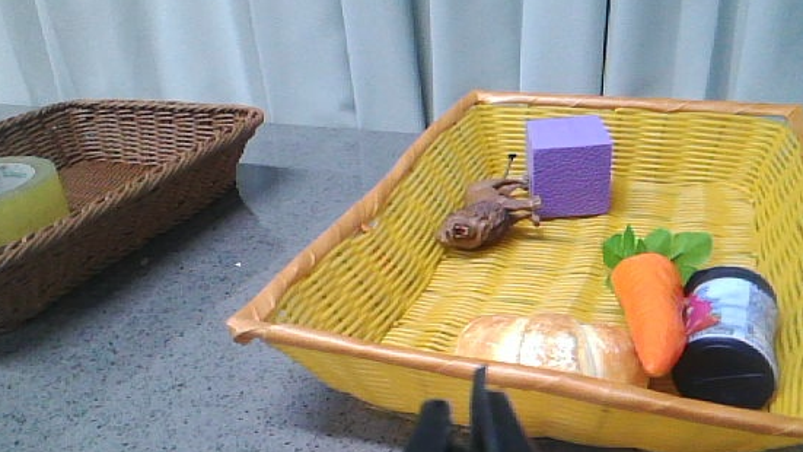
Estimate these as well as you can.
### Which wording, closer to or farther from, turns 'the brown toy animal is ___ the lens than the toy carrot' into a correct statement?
Farther from

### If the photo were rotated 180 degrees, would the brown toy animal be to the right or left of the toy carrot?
Right

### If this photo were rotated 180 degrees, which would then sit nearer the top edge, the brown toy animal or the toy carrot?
The toy carrot

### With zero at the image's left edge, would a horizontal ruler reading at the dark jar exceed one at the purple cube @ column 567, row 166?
Yes

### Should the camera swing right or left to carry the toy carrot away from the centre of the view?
Left

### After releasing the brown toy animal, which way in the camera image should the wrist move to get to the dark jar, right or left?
Right

